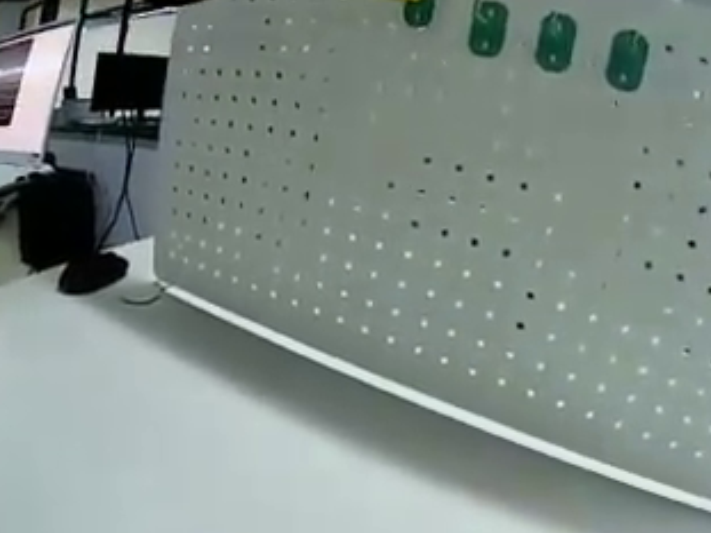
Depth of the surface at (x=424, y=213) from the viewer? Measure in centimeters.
Approximately 37.4 cm.
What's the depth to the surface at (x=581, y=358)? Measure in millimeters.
Its depth is about 332 mm.
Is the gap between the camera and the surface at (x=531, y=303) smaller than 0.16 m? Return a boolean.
False
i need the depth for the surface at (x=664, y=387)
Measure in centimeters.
Its depth is about 30.2 cm.
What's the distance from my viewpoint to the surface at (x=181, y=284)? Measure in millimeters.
The depth is 538 mm.
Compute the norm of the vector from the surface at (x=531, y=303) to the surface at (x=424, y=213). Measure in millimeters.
Around 108 mm, point to point.
